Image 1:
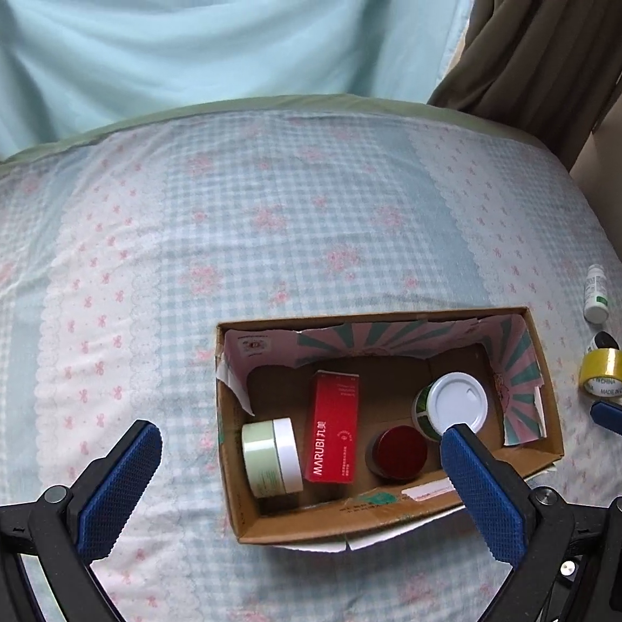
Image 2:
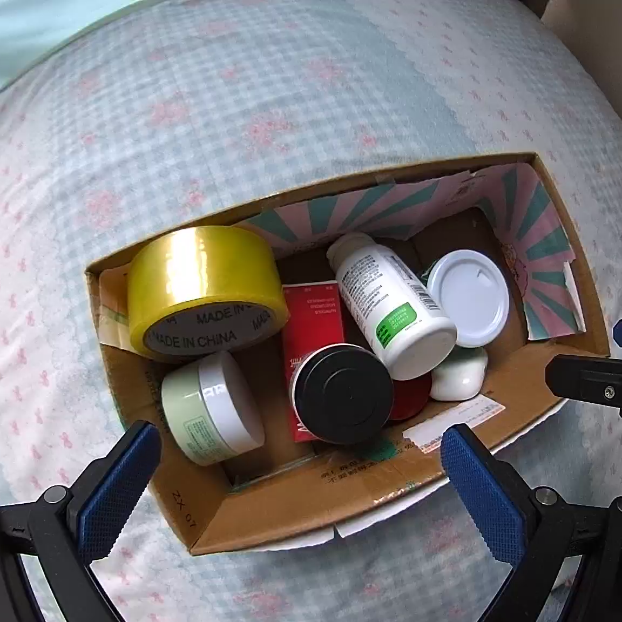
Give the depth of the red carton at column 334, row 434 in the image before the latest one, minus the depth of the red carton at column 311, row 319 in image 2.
7.6cm
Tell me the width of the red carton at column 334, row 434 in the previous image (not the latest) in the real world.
approximately 4.4cm
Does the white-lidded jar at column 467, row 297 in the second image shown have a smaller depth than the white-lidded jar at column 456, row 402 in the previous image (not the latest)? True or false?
true
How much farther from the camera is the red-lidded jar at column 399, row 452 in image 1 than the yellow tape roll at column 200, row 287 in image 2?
14.3cm
